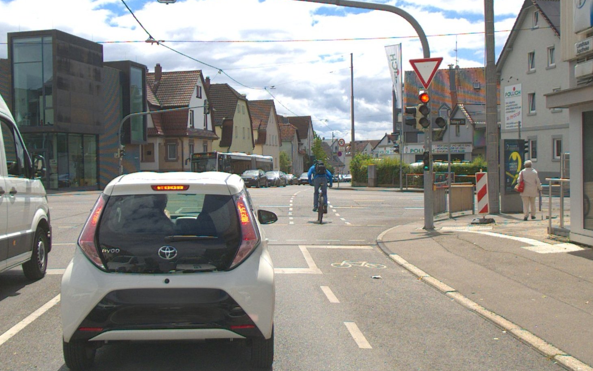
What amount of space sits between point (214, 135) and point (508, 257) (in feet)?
195

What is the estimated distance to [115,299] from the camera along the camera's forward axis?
15.1 ft

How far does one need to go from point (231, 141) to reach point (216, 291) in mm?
70680

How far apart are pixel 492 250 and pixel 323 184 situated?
8.29m

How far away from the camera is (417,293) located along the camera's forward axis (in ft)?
27.9

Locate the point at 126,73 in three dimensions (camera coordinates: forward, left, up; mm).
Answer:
(50712, 13308, 8347)

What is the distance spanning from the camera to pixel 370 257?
11745 millimetres

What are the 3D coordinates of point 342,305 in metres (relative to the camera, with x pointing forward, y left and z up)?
(7.57, -0.53, -1.30)

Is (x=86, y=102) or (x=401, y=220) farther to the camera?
(x=86, y=102)

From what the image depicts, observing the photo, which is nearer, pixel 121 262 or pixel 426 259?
pixel 121 262

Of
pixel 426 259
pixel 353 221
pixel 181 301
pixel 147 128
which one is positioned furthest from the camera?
pixel 147 128

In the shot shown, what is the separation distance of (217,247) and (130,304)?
726mm

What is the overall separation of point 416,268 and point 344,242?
402 centimetres

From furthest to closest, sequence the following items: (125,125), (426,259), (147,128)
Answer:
(147,128) → (125,125) → (426,259)

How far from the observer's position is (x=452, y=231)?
15112mm

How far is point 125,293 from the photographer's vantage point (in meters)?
4.67

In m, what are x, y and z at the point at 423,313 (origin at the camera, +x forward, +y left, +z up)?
(7.38, -1.40, -1.35)

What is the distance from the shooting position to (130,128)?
5091cm

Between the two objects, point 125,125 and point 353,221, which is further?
point 125,125

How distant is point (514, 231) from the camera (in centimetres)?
1454

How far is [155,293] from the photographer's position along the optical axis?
469 cm

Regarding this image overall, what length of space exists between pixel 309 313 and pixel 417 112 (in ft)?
247

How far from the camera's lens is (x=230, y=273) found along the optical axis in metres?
4.81
